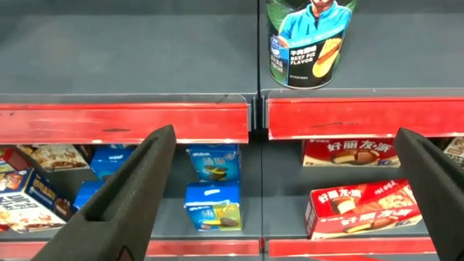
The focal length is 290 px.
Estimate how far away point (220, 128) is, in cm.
29.3
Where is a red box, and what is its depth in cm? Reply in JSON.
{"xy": [354, 209], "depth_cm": 54.6}
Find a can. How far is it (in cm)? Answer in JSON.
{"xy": [309, 10], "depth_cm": 22.7}
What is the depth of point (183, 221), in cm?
62.7
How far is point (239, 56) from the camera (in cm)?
29.1
